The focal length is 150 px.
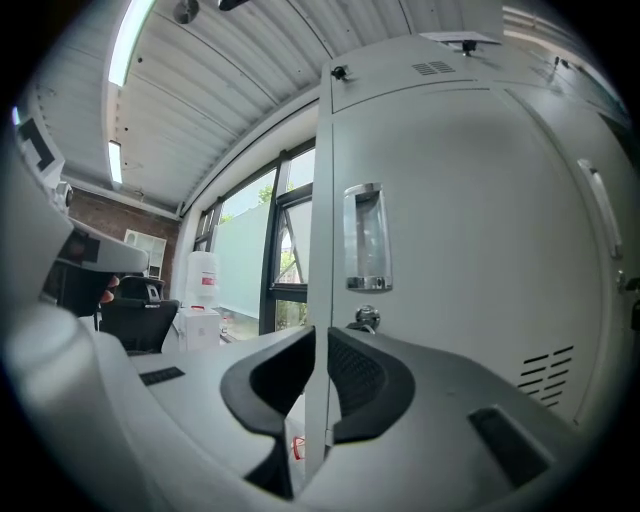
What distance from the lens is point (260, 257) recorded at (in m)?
1.435

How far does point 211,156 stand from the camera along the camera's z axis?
1804mm

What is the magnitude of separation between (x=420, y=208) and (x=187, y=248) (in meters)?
3.783

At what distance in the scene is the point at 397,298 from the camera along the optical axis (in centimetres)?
11.5

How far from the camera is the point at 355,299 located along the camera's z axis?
0.133m

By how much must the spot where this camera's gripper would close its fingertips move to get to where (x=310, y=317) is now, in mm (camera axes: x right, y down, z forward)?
(-4, 17, 47)

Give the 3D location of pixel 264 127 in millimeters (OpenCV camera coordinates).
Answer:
(-607, -1342, 1295)

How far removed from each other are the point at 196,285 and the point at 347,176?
132.7 centimetres

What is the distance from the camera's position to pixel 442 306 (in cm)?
9.5

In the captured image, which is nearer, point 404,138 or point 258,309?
point 404,138

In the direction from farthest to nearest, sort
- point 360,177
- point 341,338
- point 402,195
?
1. point 360,177
2. point 402,195
3. point 341,338

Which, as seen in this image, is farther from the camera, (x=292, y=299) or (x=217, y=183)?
(x=217, y=183)

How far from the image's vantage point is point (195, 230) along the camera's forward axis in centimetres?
271.5

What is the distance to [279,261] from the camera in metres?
1.298

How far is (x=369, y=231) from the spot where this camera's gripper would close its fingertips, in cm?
9.6

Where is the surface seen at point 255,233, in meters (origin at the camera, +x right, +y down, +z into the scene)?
(-0.716, -0.201, 1.567)

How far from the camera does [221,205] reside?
94.01 inches

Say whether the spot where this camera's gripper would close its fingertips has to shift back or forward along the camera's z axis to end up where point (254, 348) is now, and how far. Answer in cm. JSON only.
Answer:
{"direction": "back", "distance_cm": 3.9}

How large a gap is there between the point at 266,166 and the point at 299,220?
1.033 metres

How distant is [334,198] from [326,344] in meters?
0.160

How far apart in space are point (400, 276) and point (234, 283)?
75.31 inches

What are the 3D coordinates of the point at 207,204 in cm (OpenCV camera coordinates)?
(-234.3, -98.0, 261.0)

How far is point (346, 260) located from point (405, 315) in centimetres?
7.2

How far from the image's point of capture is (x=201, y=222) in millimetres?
2796

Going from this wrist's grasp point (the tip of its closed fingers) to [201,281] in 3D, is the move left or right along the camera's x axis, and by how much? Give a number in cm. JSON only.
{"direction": "left", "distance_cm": 92.7}

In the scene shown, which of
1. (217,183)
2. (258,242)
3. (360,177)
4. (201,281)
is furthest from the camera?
(217,183)

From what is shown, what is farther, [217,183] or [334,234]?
[217,183]
